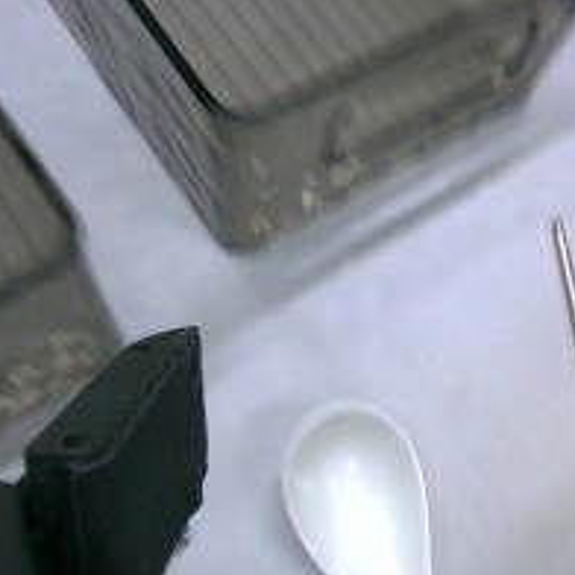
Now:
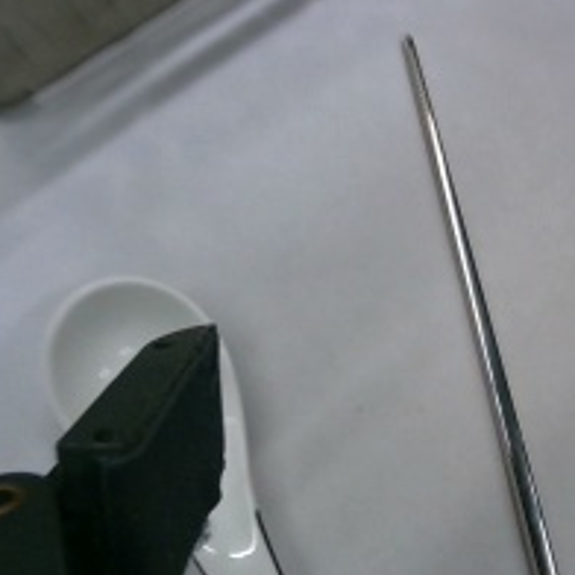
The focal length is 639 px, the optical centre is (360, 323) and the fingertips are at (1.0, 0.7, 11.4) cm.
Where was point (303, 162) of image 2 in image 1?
[473, 315]
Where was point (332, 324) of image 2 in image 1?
[493, 454]
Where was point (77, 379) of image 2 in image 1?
[312, 494]
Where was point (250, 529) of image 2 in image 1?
out of view
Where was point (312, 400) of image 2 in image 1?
[474, 517]
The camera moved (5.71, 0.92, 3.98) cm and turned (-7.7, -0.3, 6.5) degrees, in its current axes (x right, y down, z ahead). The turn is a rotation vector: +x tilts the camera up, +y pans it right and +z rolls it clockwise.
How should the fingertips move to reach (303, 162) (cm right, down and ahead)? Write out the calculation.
Same point in image 1: (473, 315)
Lens distortion: small
With the camera's turn undone = (473, 315) rotated by (7.7, 0.3, -6.5) degrees = (471, 215)
Disparity in x = 471 − 303 = 168 px
Pixels from centre = 471 − 360 = 111 px
Depth = (focal length × move right − pixels from centre × move ahead) ÷ disparity = (639 × 5.71 − 111 × 3.98) ÷ 168 = (3648.69 − 441.78) ÷ 168 = 3206.91 ÷ 168 = 19.1 cm
Right of the camera = (x − centre x) × depth ÷ focal length = (303 − 360) × 19.1 ÷ 639 = -1.7 cm
Down from the camera = (y − centre y) × depth ÷ focal length = (162 − 323) × 19.1 ÷ 639 = -4.8 cm
Offset = (right, down, depth) − fingertips = (-1.7, -4.8, 19.1) − (1.0, 0.7, 11.4) = (-2.7, -5.5, 7.7) cm
Between the fingers? no
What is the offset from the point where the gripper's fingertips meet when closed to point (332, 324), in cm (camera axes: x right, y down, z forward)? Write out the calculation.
Same point in image 1: (493, 454)
Lens distortion: small
With the camera's turn undone = (493, 454) rotated by (7.7, 0.3, -6.5) degrees = (503, 351)
Disparity in x = 503 − 332 = 171 px
Pixels from centre = 503 − 360 = 143 px
Depth = (focal length × move right − pixels from centre × move ahead) ÷ disparity = (639 × 5.71 − 143 × 3.98) ÷ 171 = (3648.69 − 569.14) ÷ 171 = 3079.55 ÷ 171 = 18.0 cm
Right of the camera = (x − centre x) × depth ÷ focal length = (332 − 360) × 18.0 ÷ 639 = -0.8 cm
Down from the camera = (y − centre y) × depth ÷ focal length = (324 − 323) × 18.0 ÷ 639 = 0.0 cm
Offset = (right, down, depth) − fingertips = (-0.8, 0.0, 18.0) − (1.0, 0.7, 11.4) = (-1.8, -0.7, 6.6) cm
Between the fingers? no
